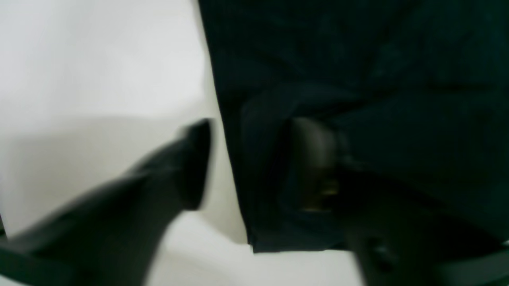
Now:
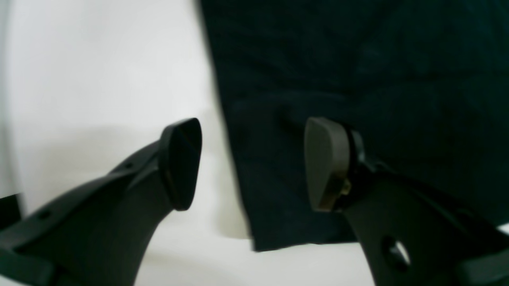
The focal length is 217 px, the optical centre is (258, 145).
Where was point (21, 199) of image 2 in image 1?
out of view
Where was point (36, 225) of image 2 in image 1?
on the gripper
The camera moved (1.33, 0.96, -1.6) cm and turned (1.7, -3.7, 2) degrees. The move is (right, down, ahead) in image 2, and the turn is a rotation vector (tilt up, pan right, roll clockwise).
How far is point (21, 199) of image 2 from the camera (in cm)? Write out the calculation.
In image 1: out of view, so can't triangulate
Depth: about 25.5 cm
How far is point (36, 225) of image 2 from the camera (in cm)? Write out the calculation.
In image 1: it moves with the camera, so can't triangulate
Depth: about 5.0 cm
